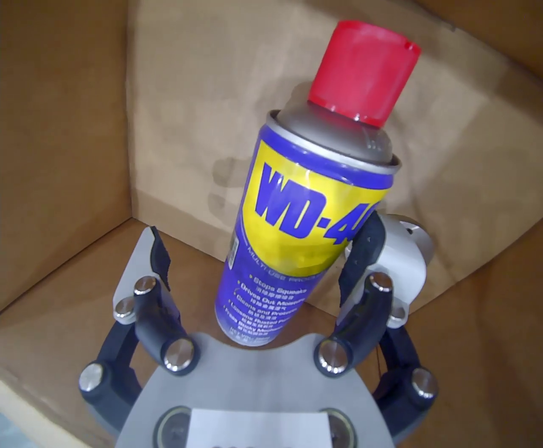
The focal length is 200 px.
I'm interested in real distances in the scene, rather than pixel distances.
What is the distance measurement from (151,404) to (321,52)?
155 mm

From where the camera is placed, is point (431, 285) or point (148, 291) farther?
point (431, 285)

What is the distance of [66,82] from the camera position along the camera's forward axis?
10.4cm

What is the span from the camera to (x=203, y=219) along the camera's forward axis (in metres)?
0.187

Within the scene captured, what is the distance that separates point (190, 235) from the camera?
0.203 meters

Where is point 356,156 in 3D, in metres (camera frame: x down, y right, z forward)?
(-0.019, 0.030, 0.064)

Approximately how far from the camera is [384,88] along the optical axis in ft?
0.218

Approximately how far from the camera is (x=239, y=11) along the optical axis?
0.100 m

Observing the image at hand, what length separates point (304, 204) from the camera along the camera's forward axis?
0.074 meters

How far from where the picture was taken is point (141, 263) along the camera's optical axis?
3.72 inches

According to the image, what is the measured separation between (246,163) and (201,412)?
0.132 metres

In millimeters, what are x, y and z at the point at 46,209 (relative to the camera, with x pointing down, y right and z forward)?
(-4, -142, 125)

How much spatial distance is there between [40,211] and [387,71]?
0.199 metres

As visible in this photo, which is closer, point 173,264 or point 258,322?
point 258,322

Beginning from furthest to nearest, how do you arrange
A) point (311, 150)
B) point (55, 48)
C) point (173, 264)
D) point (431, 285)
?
1. point (173, 264)
2. point (431, 285)
3. point (55, 48)
4. point (311, 150)

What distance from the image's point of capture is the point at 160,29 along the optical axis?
0.375ft

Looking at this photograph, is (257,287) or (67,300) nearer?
(257,287)

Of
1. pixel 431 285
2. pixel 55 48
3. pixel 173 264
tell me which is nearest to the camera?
pixel 55 48

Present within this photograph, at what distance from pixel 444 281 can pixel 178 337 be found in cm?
18.9

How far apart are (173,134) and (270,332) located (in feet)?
0.500

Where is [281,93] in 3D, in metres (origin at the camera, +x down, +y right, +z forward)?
(-0.071, 0.011, 0.116)

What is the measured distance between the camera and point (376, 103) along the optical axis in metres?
0.069

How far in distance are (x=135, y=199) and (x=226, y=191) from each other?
0.336 feet
